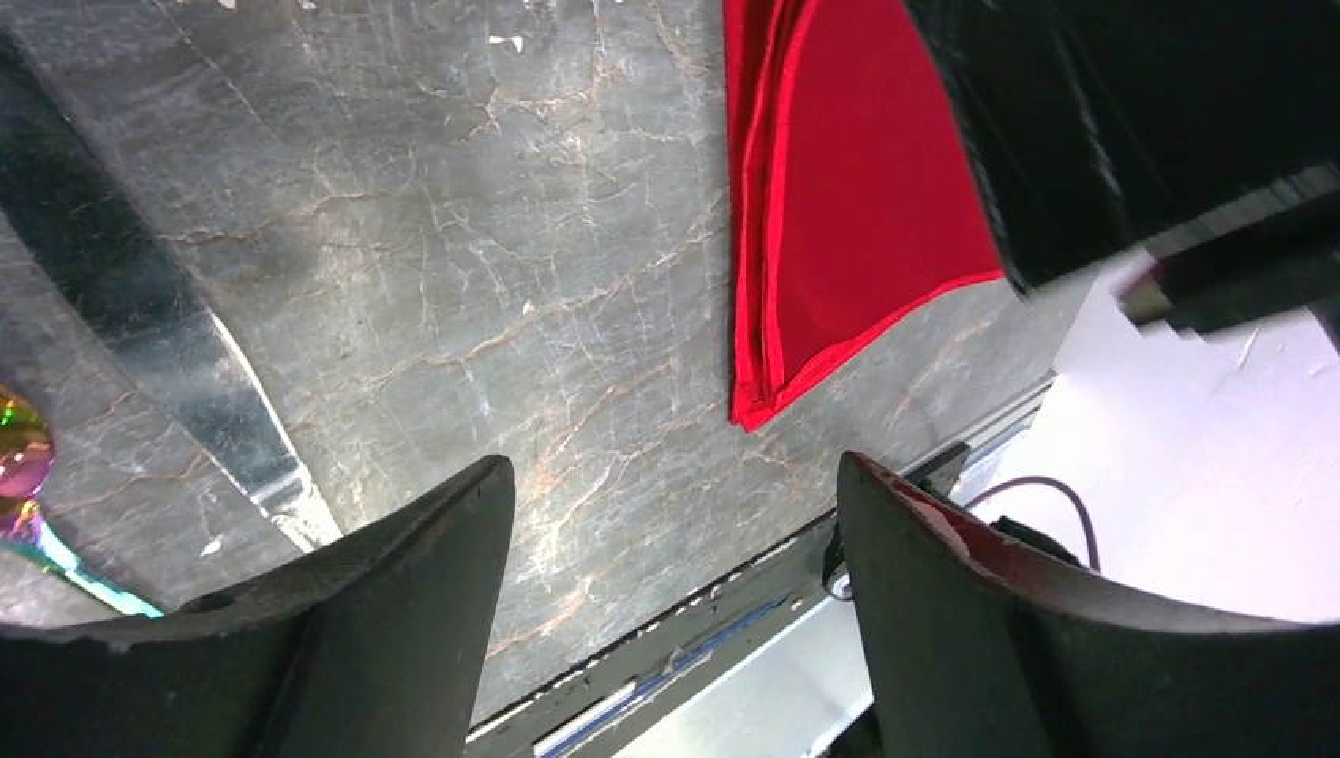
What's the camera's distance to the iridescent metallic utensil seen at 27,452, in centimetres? 12.7 centimetres
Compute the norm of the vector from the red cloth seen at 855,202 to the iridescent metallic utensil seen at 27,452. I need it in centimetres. 27.8 centimetres
